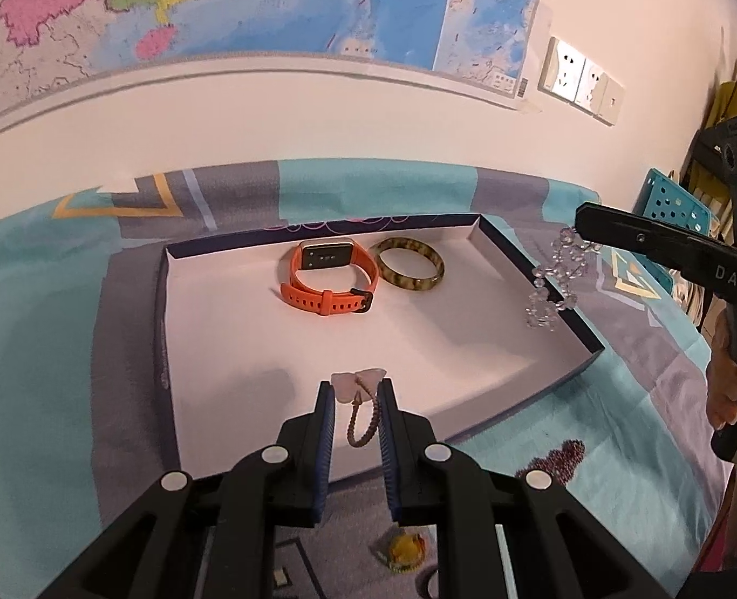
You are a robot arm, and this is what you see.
How far into the scene is the orange watch at 332,279, counting from the camera? Answer: About 25.5 centimeters from the camera.
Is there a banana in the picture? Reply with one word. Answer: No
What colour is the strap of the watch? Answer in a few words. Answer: Orange-red
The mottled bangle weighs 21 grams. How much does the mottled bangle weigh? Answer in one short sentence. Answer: The mottled bangle weighs 21 grams.
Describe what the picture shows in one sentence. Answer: A black gripper holds a small pale hair tie over a shallow white box containing a watch and a mottled bangle, while a second gripper at the right holds a string of clear beads.
